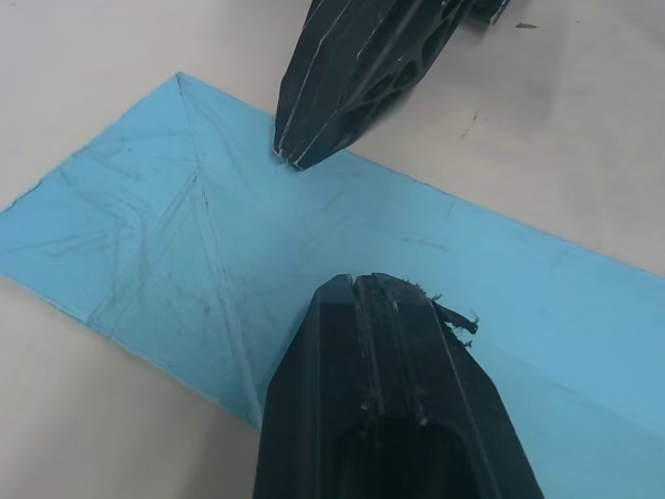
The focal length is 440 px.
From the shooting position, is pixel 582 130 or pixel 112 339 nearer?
pixel 112 339

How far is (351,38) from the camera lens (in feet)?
0.317

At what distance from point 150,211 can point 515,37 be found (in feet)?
0.411

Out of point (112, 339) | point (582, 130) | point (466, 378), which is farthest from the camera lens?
point (582, 130)

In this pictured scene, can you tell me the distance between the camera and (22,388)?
83 mm

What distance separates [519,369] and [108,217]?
9.5 cm

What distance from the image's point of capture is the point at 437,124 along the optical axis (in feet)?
0.399

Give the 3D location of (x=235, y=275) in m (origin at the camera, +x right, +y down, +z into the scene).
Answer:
(-0.021, 0.006, 0.095)

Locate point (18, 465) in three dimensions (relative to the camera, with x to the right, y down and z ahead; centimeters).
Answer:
(-5.7, 3.9, 7.8)

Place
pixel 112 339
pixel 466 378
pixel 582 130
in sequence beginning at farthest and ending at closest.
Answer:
pixel 582 130 > pixel 112 339 > pixel 466 378

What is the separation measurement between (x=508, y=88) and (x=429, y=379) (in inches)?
4.11

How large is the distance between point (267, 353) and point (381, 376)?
3.1 centimetres

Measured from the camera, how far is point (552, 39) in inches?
5.62

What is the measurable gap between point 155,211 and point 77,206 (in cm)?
1.7

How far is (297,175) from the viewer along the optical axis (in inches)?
4.18

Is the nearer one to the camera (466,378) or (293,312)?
(466,378)

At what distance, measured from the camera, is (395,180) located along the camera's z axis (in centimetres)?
11.2

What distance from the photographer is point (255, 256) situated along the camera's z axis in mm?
99

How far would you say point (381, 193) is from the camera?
0.360 ft

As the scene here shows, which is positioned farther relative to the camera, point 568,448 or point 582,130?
point 582,130

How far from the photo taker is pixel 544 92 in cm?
13.2

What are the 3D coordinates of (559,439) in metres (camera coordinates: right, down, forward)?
(0.043, 0.036, 0.082)
